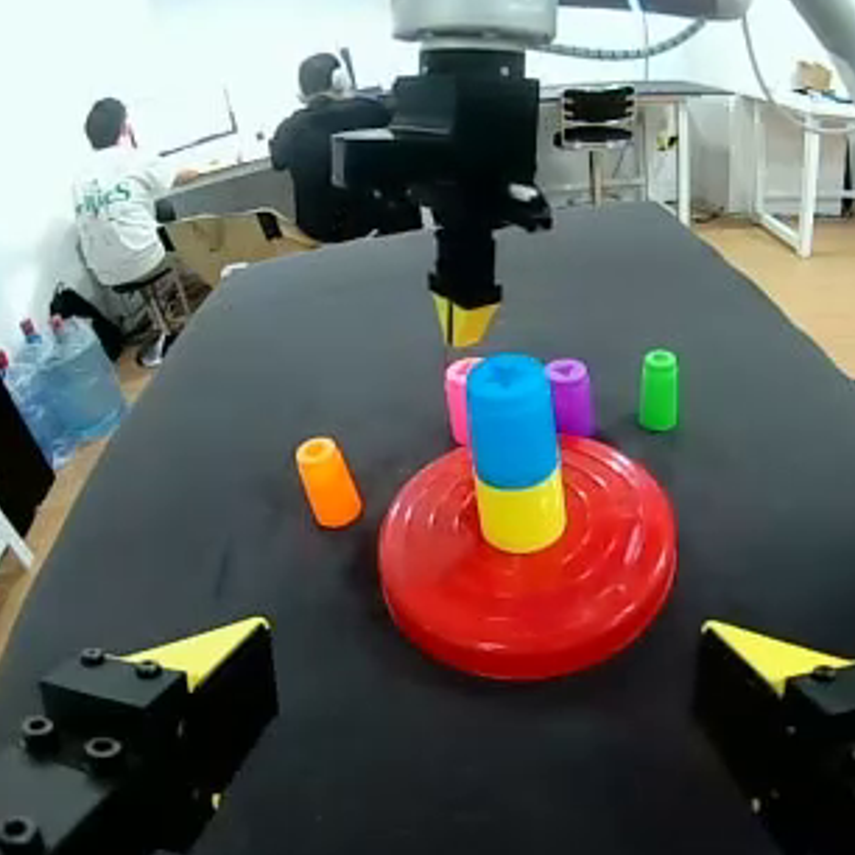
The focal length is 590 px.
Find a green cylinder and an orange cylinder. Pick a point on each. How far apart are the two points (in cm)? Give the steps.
Green cylinder: at (658, 367), depth ≈ 38.6 cm
Orange cylinder: at (333, 498), depth ≈ 36.6 cm
Offset across the image ≈ 23.0 cm
Depth offset = 38.6 - 36.6 = 2.0 cm
Total distance = √(offset across the image² + depth offset²) = √(23.0² + 2.0²) = 23.1 cm
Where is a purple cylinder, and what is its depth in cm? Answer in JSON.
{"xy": [571, 386], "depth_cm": 38.6}
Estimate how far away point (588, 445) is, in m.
0.37
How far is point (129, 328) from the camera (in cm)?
243.2
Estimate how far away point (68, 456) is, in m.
1.73
